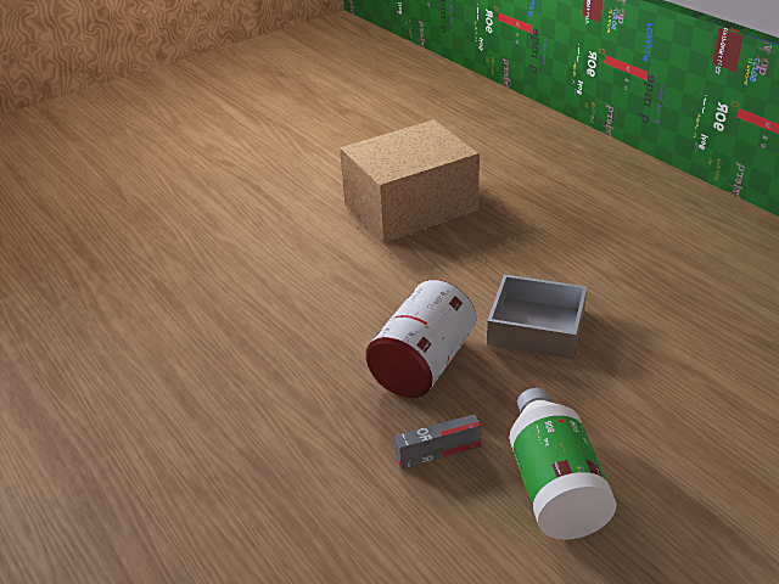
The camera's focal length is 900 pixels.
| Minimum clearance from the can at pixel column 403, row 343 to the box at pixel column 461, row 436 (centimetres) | 5 |
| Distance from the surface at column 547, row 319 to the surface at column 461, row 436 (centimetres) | 21 |
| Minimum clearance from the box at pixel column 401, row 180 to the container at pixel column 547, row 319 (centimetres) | 17 |
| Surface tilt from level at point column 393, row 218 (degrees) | 90 |
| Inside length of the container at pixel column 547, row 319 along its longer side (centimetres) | 8 |
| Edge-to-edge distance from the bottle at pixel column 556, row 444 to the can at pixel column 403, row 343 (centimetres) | 8 |
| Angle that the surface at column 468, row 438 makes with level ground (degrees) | 90 |
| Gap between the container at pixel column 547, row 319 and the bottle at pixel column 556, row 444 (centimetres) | 10 |
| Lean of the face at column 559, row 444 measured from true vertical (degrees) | 85 |
